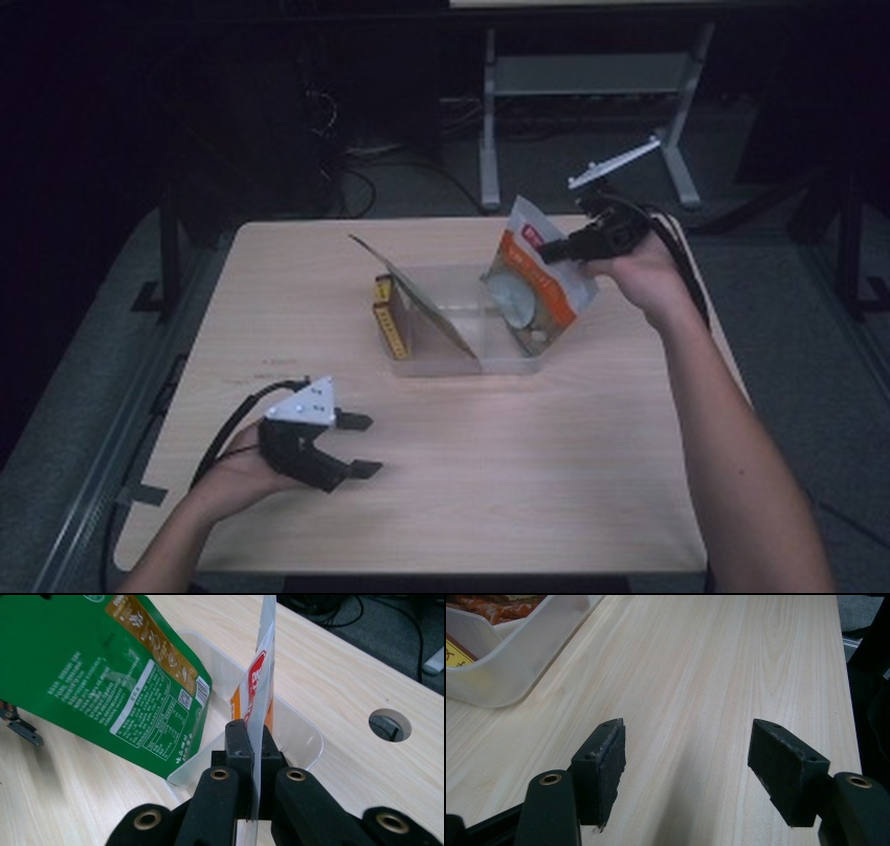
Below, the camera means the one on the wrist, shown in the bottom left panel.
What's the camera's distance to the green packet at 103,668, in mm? about 192 millimeters
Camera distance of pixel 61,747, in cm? about 34.9 centimeters
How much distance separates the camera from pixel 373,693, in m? about 0.317 meters
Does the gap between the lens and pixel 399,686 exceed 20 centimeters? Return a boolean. true
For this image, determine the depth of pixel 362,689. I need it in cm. about 32.3 centimeters
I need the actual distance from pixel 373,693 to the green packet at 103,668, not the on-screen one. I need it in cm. about 33.7 centimeters
